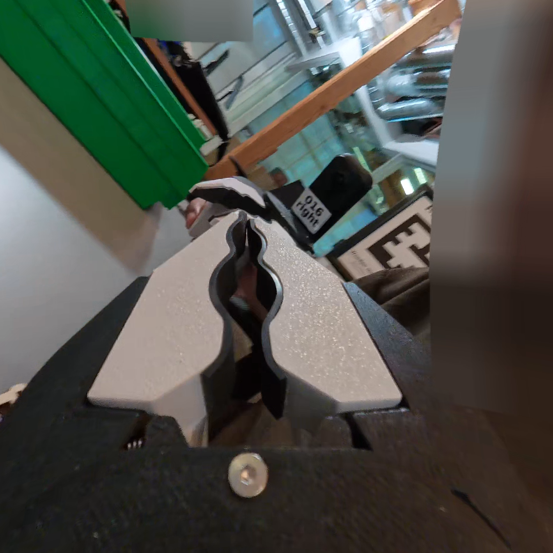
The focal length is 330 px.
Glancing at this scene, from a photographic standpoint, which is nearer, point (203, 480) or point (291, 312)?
point (203, 480)

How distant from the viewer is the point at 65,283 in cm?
21.3

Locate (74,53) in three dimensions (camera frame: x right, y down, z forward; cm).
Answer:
(-20.2, -22.4, 29.6)

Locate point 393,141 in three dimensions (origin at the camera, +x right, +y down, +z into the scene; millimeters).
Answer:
(1490, -1782, 4250)

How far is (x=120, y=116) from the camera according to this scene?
0.335 m

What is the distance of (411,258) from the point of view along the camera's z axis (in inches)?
31.56

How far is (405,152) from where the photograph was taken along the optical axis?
376.9 cm

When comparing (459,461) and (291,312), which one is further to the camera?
(291,312)

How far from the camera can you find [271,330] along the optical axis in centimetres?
8.1

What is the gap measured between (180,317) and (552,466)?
24.5 centimetres

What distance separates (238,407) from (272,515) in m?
0.315

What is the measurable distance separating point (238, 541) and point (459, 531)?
3.0 centimetres

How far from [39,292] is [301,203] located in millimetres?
242

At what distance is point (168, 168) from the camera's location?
14.70 inches

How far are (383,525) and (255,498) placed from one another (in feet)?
0.058

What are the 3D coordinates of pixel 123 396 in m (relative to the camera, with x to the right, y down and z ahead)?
(-0.030, 0.023, 0.065)

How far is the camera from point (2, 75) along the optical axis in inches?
10.87

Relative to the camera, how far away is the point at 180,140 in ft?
1.171

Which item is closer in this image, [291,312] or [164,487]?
[164,487]

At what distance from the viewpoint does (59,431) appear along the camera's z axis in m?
0.059

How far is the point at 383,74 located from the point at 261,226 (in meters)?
4.303
